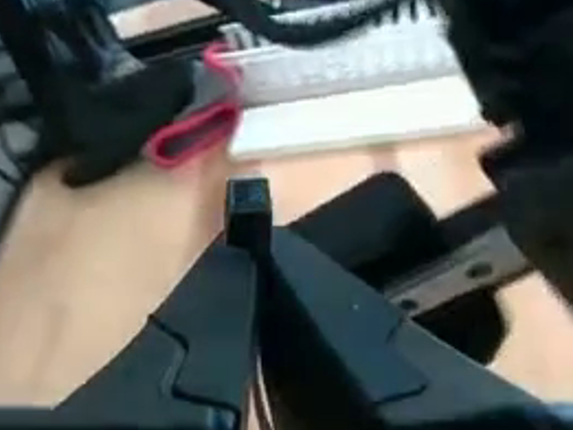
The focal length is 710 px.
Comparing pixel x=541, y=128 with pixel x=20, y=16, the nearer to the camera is pixel x=541, y=128.
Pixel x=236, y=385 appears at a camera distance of 6.3 centimetres.
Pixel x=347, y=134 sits 49.4 centimetres from the camera.
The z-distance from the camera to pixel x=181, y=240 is 47.4 centimetres.
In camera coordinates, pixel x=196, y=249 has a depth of 46.3 centimetres.
